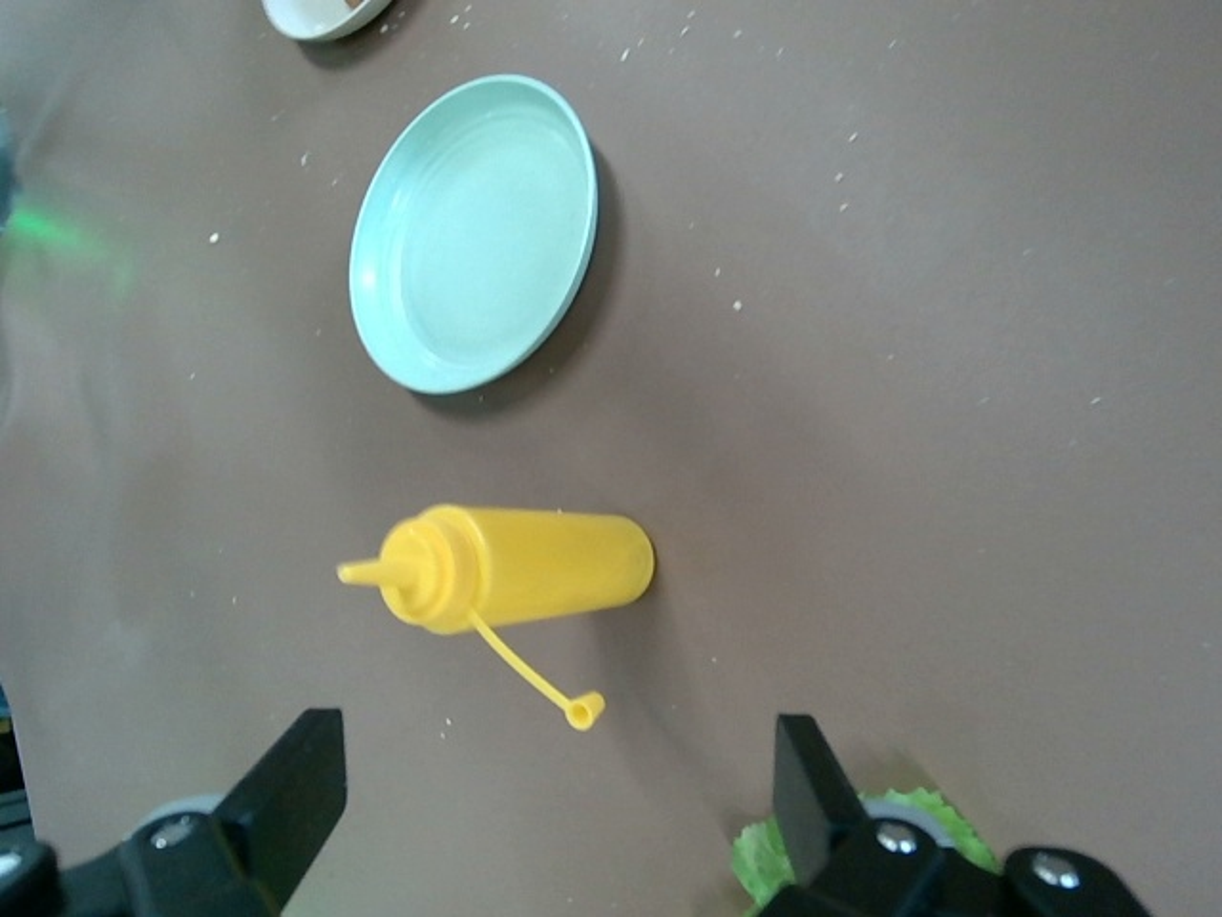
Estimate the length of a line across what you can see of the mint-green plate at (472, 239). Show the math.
Real size ≈ 19.7 cm
Opposite edges: (407, 387), (541, 85)
Size in pixels = √((541 - 407)² + (387 - 85)²) = 330 px
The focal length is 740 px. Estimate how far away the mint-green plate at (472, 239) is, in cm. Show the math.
Distance from the camera = focal length · real size / size in pixels = 740 · 19.7 / 330 = 44.2 cm
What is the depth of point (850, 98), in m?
0.358
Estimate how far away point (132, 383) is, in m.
0.691
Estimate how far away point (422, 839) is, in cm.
44.1
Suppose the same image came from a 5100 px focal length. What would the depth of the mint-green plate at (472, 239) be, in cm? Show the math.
Distance from the camera = focal length · real size / size in pixels = 5100 · 19.7 / 330 = 304.5 cm
